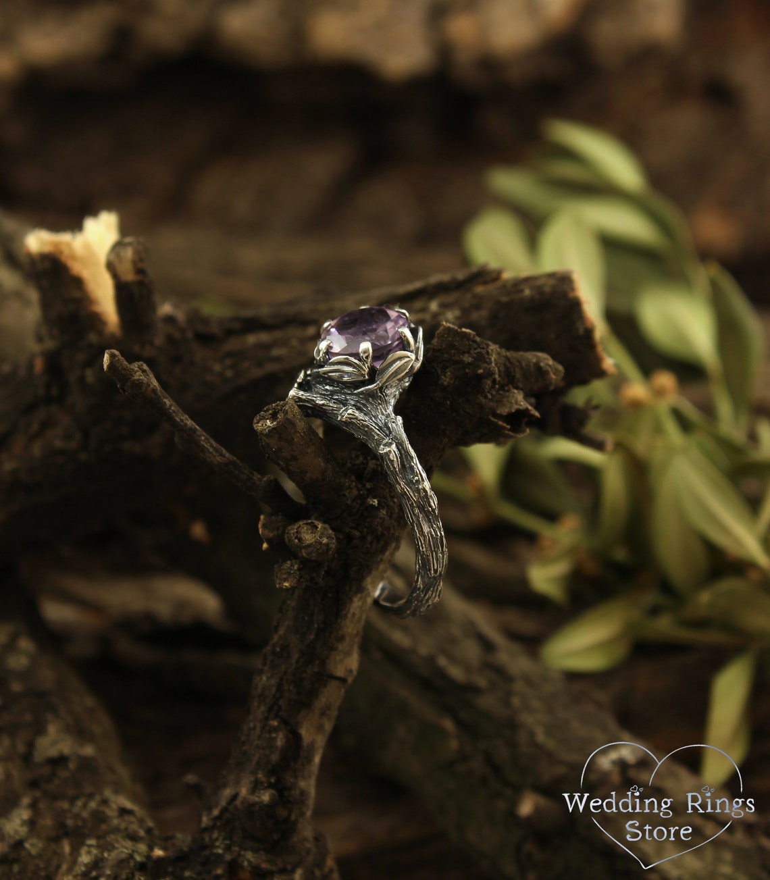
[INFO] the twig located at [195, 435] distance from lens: 10 centimeters.
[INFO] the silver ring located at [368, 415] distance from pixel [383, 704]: 5 centimeters.
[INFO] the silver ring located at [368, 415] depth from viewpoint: 11 centimeters.
